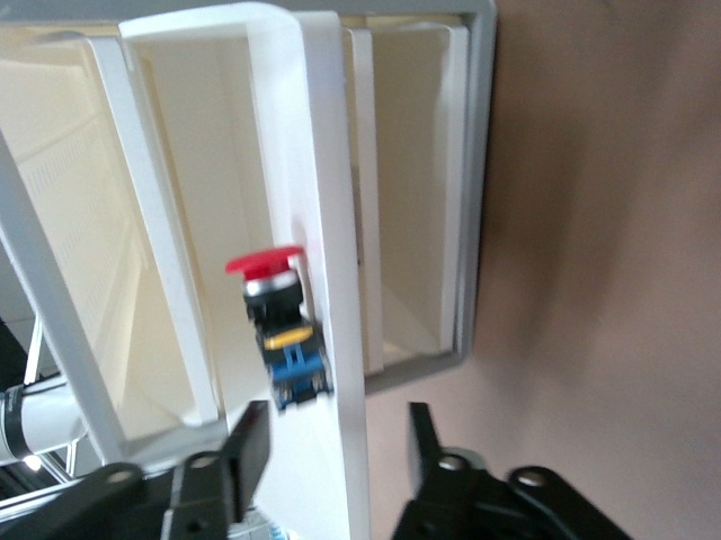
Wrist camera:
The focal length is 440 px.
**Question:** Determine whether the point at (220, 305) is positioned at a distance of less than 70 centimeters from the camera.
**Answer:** yes

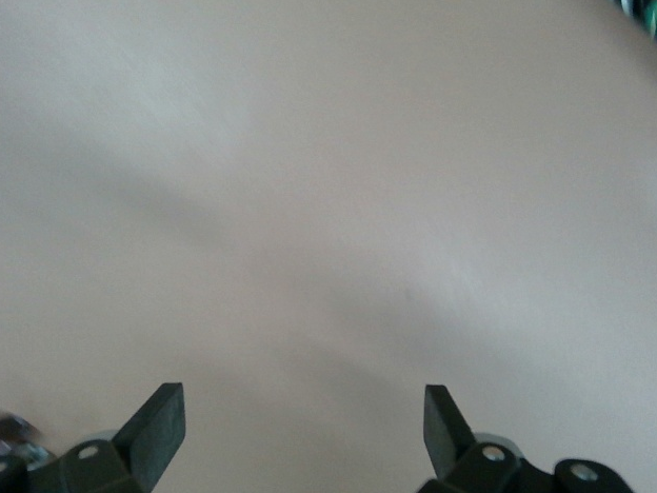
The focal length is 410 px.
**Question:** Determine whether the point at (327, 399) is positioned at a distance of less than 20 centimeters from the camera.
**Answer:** no

